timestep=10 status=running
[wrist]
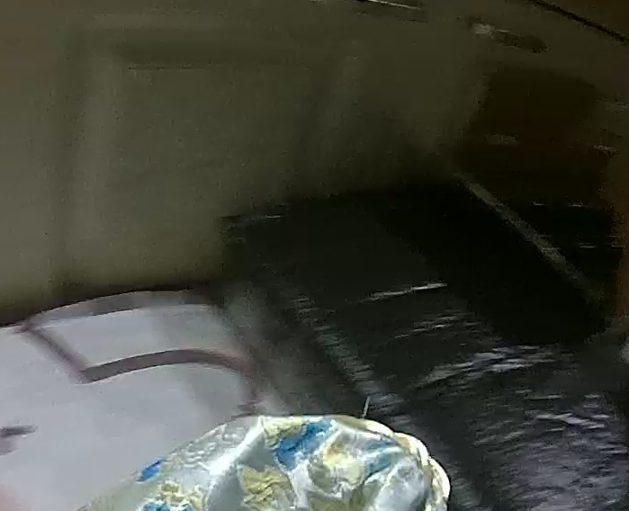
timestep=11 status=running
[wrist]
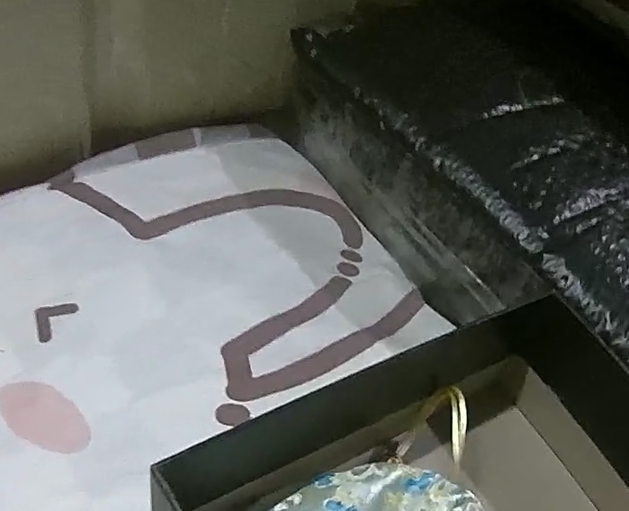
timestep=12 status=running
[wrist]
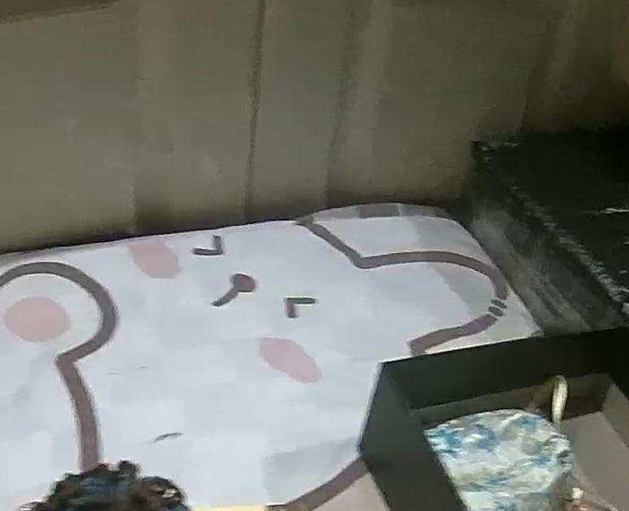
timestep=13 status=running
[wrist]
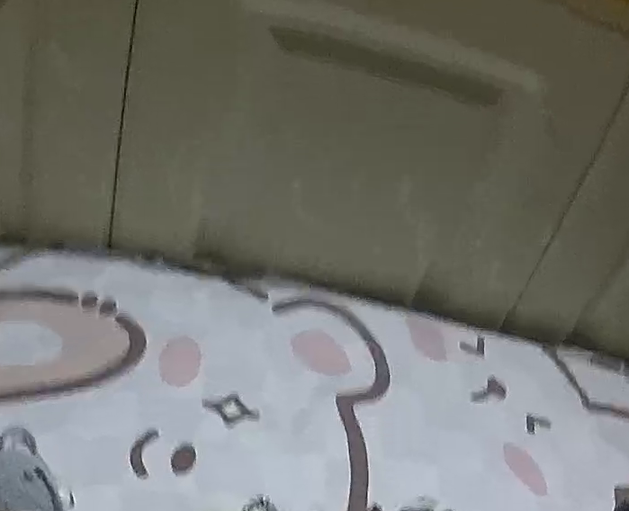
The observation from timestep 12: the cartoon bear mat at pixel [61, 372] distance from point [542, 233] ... 362 millimetres.
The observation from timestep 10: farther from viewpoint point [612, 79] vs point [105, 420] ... Point [612, 79].
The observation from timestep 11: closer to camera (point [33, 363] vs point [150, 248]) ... Point [33, 363].
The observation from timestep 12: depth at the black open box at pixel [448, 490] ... 293 millimetres.
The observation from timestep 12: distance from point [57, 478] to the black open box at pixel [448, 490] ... 211 millimetres.
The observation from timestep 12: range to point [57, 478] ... 336 millimetres.
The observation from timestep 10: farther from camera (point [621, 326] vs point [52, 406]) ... Point [621, 326].
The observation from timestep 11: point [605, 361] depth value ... 274 millimetres.
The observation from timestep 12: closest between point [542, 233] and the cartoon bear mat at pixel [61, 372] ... The cartoon bear mat at pixel [61, 372].
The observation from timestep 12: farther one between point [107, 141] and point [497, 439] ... Point [107, 141].
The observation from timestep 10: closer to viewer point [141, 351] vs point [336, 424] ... Point [336, 424].
